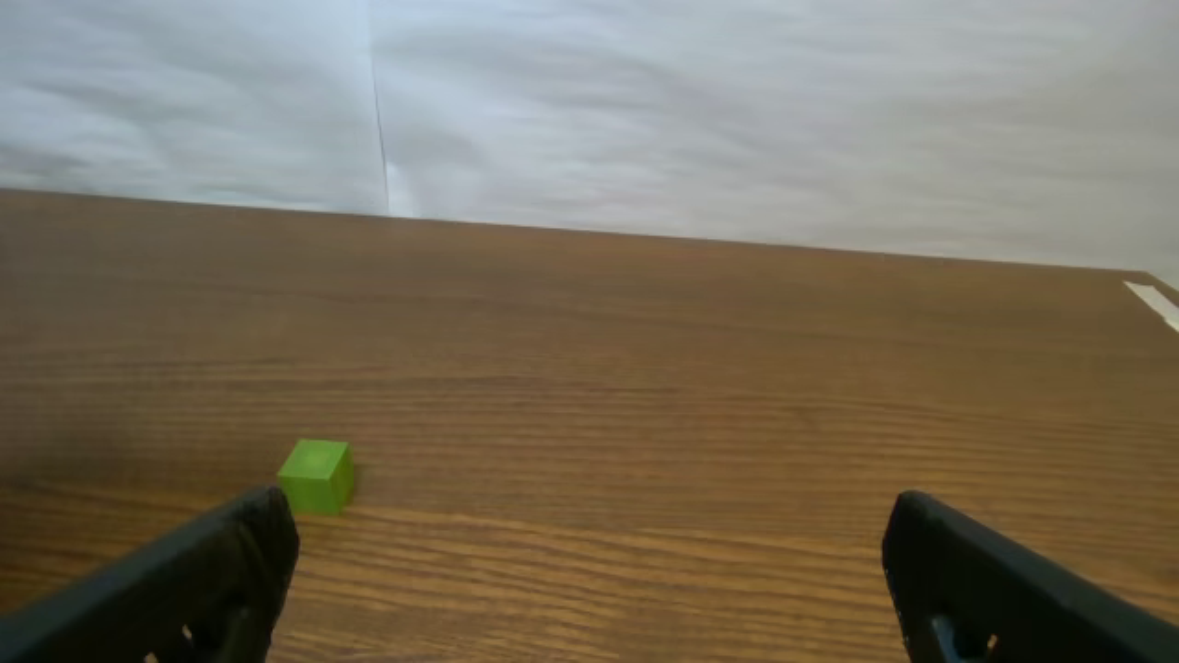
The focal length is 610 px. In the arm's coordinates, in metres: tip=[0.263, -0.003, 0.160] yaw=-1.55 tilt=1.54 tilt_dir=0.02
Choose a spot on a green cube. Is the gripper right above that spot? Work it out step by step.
Green cube: pixel (317, 468)
Spot straight below the gripper: below the picture
Error right in the picture: about -0.132 m
Error up in the picture: about 0.157 m
Picture right, in the arm's axes = (cos(yaw), sin(yaw)) = (cos(-1.55), sin(-1.55)) = (0.021, -1.000)
Picture up, in the arm's axes = (-sin(yaw), cos(yaw)) = (1.000, 0.021)
Move = error right * picture right + error up * picture up = -0.132 * (0.021, -1.000) + 0.157 * (1.000, 0.021) = (0.154, 0.135) m
New position = tip + move = (0.263, -0.003) + (0.154, 0.135) = (0.417, 0.132) m
Distance to move = sqrt(0.154^2 + 0.135^2) = 0.205 m
Lined up (within 0.02 m)? 0.205 >= 0.02, so no
